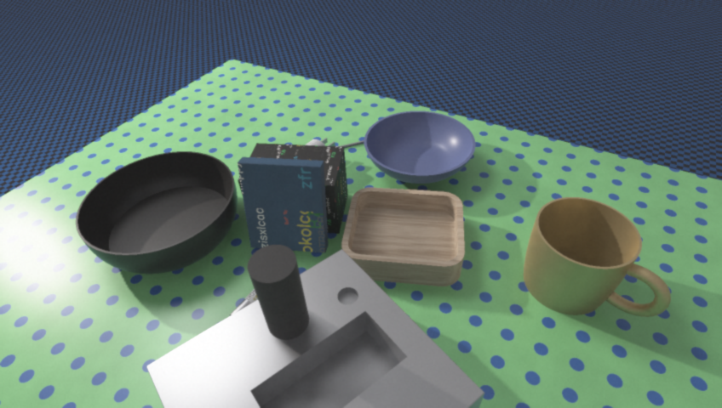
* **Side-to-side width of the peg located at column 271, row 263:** 3 cm
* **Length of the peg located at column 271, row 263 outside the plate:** 7 cm
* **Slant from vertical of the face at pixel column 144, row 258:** 2°
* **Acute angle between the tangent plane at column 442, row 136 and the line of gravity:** 44°
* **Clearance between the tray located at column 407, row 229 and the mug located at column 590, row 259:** 5 cm
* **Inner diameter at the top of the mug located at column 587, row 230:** 7 cm
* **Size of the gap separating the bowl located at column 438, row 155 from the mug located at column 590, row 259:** 11 cm
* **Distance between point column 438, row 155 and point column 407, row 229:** 13 cm
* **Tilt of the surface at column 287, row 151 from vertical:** 90°
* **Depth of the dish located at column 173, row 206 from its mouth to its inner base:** 4 cm
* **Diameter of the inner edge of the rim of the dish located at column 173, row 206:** 14 cm
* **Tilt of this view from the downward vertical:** 47°
